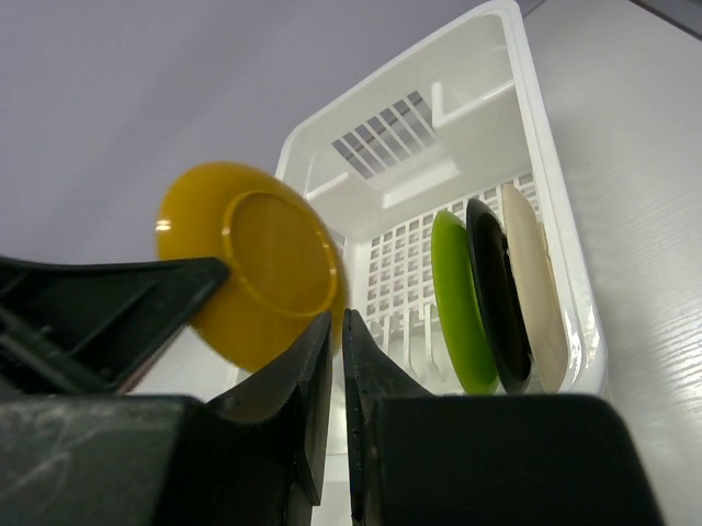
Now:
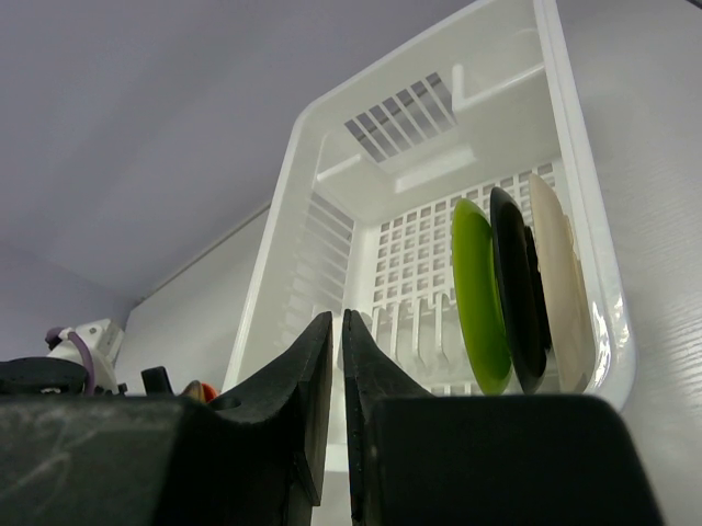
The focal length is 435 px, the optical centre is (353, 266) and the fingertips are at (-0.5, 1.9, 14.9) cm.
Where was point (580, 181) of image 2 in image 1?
[549, 189]
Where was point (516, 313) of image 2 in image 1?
[495, 320]
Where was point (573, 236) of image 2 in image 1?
[546, 242]
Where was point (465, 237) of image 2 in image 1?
[446, 247]
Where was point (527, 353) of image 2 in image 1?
[509, 357]
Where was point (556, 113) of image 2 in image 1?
[526, 126]
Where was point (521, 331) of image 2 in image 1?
[502, 337]
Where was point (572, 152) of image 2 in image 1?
[541, 162]
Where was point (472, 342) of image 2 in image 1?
[455, 349]
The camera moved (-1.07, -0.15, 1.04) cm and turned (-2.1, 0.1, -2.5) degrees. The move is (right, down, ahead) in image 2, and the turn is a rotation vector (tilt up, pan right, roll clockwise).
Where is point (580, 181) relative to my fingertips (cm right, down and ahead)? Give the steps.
In image 1: (549, 189)
Lens distortion: small
With the camera's turn undone = (549, 189) rotated by (2.1, -0.1, 2.5) degrees = (553, 181)
Parallax in x = 553 - 580 = -27 px
Pixels from centre = 553 - 353 = 200 px
Depth = (focal length * move right - pixels from centre * move ahead) / parallax = (435 * (-1.07) - 200 * 1.04) / (-27) = (-465.45 - 208) / (-27) = -673.45 / (-27) = 24.9 cm
Right of the camera ~ 13.2 cm
Down from the camera ~ -4.9 cm
From the fingertips = (right, down, depth) - fingertips = (13.2, -4.9, 24.9) - (-0.5, 1.9, 14.9) = (13.7, -6.8, 10.0) cm
If I closed now, would that point be between the fingertips? no
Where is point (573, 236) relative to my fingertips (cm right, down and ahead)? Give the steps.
In image 1: (546, 242)
Lens distortion: small
With the camera's turn undone = (546, 242) rotated by (2.1, -0.1, 2.5) degrees = (547, 234)
Parallax in x = 547 - 573 = -26 px
Pixels from centre = 547 - 353 = 194 px
Depth = (focal length * move right - pixels from centre * move ahead) / parallax = (435 * (-1.07) - 194 * 1.04) / (-26) = (-465.45 - 201.76) / (-26) = -667.21 / (-26) = 25.7 cm
Right of the camera = (x - centre x) * depth / focal length = (573 - 353) * 25.7 / 435 = 13.0 cm
Down from the camera = (y - centre y) * depth / focal length = (236 - 266) * 25.7 / 435 = -1.8 cm
From the fingertips = (right, down, depth) - fingertips = (13.0, -1.8, 25.7) - (-0.5, 1.9, 14.9) = (13.5, -3.7, 10.8) cm
If I closed now, would that point be between the fingertips? no
